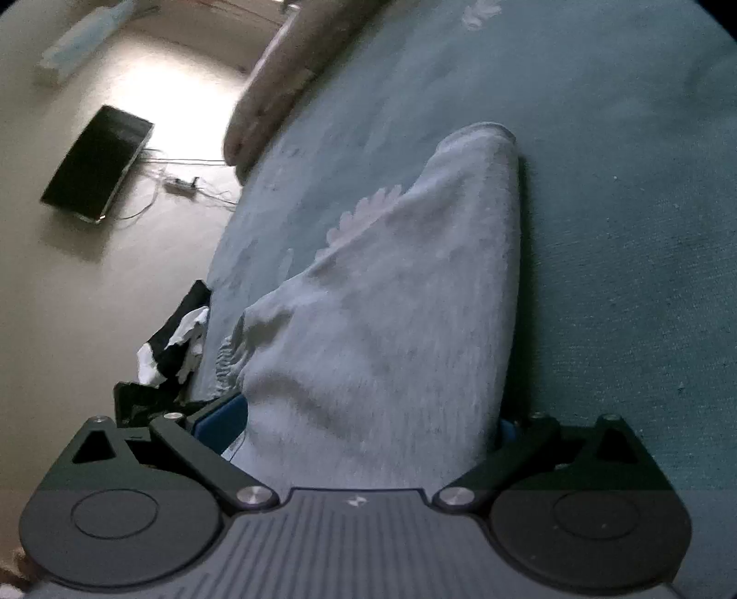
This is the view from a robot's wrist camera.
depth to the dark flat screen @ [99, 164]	1349 millimetres.
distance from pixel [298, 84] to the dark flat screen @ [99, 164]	1334 millimetres.
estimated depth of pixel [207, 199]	1828 millimetres.
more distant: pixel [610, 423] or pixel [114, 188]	Pixel [114, 188].
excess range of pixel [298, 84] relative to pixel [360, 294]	674 millimetres.
